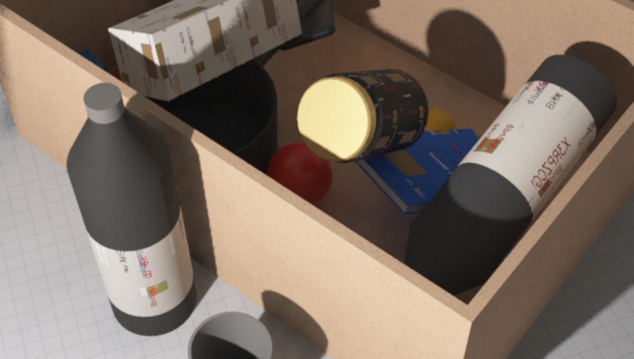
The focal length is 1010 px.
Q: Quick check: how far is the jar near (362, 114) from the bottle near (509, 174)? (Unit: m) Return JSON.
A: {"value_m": 0.149}
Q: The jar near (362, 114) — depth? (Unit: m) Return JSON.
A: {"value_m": 0.921}
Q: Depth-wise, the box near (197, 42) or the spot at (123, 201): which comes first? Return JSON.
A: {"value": "spot at (123, 201)"}
